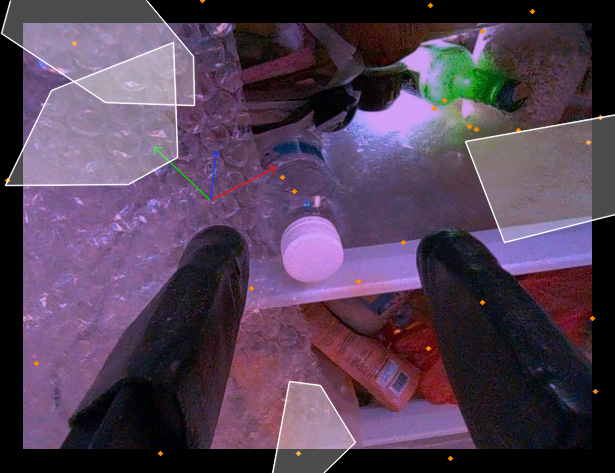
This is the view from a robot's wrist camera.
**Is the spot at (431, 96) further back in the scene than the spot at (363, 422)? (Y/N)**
Y.

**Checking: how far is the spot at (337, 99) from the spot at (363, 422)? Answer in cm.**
It's about 32.7 centimetres.

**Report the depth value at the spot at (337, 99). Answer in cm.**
I'd estimate 36.0 centimetres.

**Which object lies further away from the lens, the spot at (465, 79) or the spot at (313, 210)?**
The spot at (465, 79) is farther.

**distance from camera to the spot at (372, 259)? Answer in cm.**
I'd say 21.0 centimetres.

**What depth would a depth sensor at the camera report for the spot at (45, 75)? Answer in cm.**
8.8 centimetres from the camera.

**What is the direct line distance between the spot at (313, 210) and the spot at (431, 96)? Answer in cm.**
~33.6 centimetres

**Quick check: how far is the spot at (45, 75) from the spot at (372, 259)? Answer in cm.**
My estimate is 16.7 centimetres.

